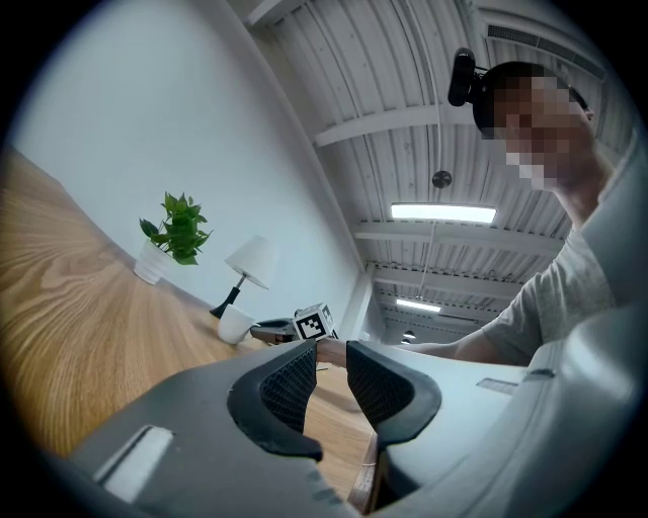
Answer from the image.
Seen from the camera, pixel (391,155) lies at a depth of 163.3 centimeters.
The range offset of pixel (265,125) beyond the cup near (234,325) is 83.1 centimeters.
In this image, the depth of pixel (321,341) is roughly 33.1 centimeters.
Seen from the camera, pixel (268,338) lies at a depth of 32.1 centimeters.
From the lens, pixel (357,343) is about 9.4 centimeters away.
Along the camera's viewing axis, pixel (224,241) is 107.4 centimeters out.
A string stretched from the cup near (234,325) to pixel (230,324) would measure 1.0 centimeters.
